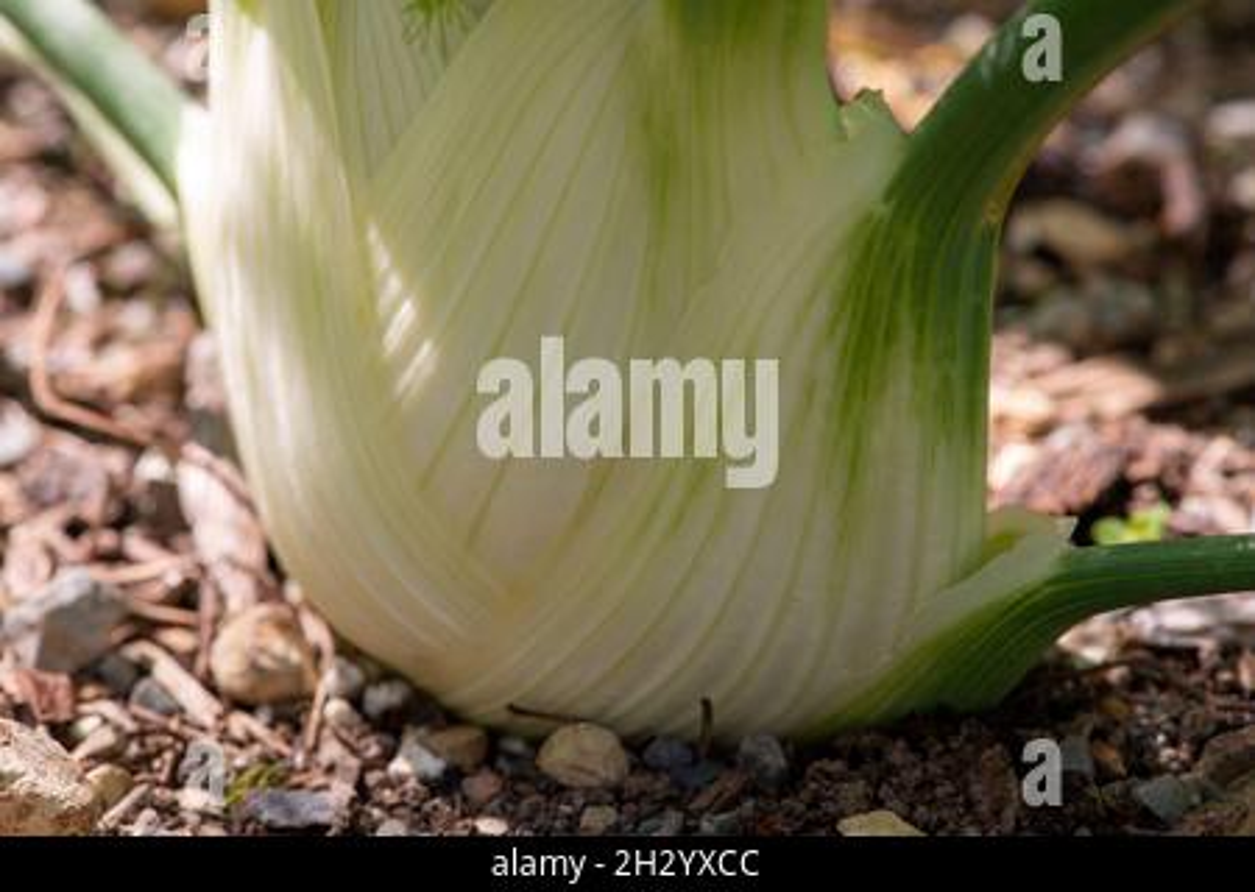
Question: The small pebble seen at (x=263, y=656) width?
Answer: Around 0.5 in

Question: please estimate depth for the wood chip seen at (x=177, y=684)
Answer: Around 15.7 in

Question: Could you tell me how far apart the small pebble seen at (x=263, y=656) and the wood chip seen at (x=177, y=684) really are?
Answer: Around 0.5 in

